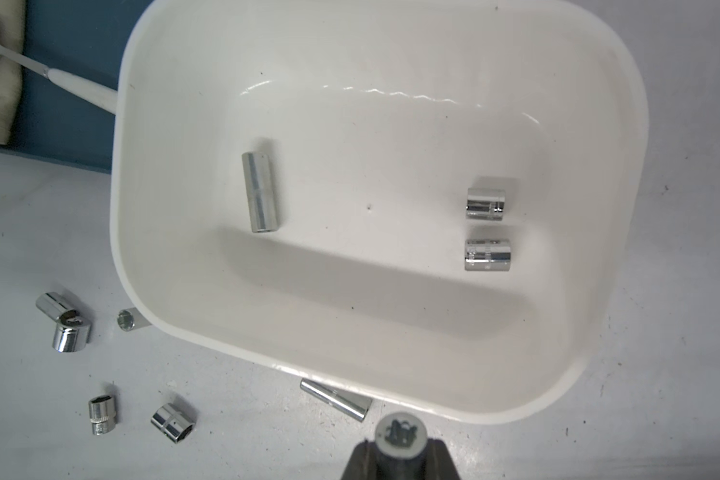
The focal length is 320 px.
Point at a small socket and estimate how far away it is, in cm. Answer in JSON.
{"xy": [102, 405], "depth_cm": 25.8}
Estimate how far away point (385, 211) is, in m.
0.206
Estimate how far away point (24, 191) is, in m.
0.266
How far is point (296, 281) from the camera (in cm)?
22.4
